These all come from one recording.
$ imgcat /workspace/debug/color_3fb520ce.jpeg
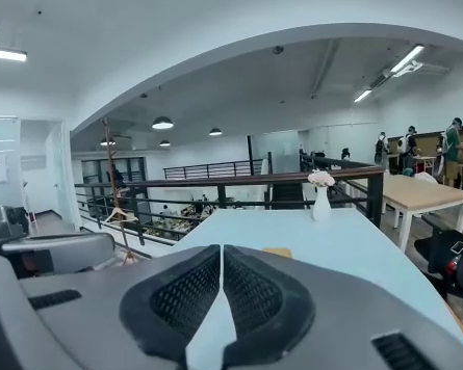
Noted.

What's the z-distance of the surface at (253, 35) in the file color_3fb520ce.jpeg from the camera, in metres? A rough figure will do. about 1.0 metres
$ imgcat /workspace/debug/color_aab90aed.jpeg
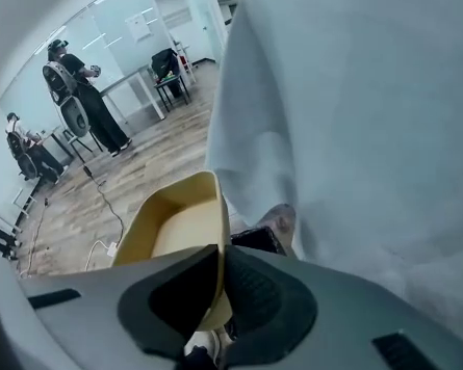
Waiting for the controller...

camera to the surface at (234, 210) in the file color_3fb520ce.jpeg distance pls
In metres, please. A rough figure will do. about 1.2 metres
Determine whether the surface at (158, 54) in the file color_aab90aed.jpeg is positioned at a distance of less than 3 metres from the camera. yes
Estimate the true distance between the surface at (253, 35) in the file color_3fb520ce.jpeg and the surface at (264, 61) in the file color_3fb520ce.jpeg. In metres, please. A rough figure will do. about 2.9 metres
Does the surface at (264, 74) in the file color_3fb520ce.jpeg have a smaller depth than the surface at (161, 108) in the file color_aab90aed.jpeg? no
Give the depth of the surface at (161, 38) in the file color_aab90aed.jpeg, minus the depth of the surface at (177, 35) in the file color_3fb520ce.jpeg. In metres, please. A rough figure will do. 0.8 metres
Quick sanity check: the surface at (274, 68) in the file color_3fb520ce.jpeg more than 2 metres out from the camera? yes
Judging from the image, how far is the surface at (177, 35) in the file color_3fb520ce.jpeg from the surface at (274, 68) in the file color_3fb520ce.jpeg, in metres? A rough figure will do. about 3.3 metres
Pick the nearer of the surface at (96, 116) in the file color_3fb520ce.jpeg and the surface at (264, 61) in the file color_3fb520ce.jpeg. the surface at (96, 116) in the file color_3fb520ce.jpeg
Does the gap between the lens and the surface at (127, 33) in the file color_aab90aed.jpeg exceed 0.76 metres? yes
